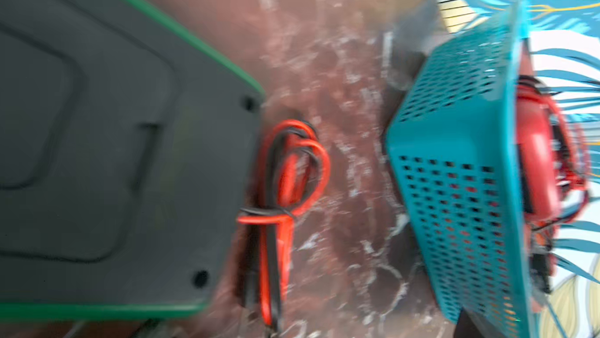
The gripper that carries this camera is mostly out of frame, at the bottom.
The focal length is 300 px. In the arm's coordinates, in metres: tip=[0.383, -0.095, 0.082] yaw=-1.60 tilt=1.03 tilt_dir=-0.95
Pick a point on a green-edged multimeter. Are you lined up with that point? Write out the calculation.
Green-edged multimeter: at (30, 99)
Going straight down, the gripper lands at: (200, 284)
Offset right in the picture ≈ -0.065 m
Offset up in the picture ≈ 0.059 m
Picture right, in the arm's axes = (cos(yaw), sin(yaw)) = (cos(-1.60), sin(-1.60)) = (-0.029, -1.000)
Picture up, in the arm's axes = (-sin(yaw), cos(yaw)) = (1.000, -0.029)
Move = offset right * picture right + offset up * picture up = -0.065 * (-0.029, -1.000) + 0.059 * (1.000, -0.029) = (0.061, 0.063) m
Goal = tip + move = (0.383, -0.095) + (0.061, 0.063) = (0.444, -0.032) m
Distance to move = sqrt(0.061^2 + 0.063^2) = 0.088 m
Lined up (within 0.02 m)? 0.088 >= 0.02, so no
